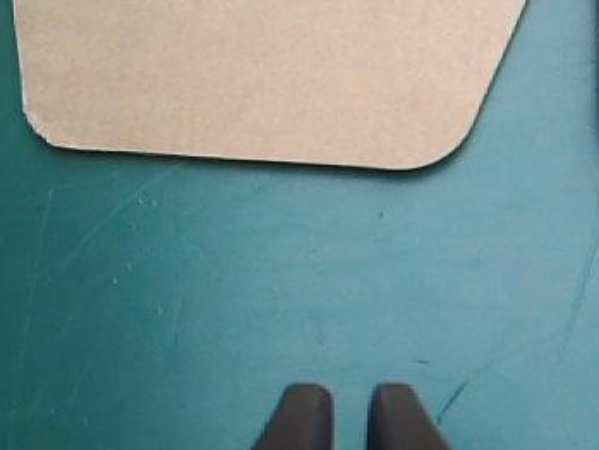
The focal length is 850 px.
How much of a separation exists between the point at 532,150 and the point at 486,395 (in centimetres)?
6.0

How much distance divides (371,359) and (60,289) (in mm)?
81

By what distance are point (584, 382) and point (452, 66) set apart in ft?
0.271

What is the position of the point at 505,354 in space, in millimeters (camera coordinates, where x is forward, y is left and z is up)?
(193, -47, -30)

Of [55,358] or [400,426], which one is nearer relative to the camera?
[400,426]

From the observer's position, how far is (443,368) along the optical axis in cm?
19.5

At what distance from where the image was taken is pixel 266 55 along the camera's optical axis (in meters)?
0.220

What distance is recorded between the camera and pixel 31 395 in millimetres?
212

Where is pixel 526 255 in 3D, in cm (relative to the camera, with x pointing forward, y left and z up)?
(19.8, -5.3, -0.7)

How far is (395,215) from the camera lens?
20.6cm

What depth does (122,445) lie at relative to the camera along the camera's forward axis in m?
0.206

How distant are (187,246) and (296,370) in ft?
0.138

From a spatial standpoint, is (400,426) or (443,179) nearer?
(400,426)

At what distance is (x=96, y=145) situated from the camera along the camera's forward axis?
223mm

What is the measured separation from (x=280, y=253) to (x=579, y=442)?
8.2cm

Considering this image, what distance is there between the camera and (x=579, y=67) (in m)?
0.206

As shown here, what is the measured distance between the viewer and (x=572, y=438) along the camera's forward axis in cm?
18.5

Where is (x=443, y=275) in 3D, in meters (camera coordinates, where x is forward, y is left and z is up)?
(0.200, -0.034, -0.012)

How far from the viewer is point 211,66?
0.222m

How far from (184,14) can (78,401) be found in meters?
0.103
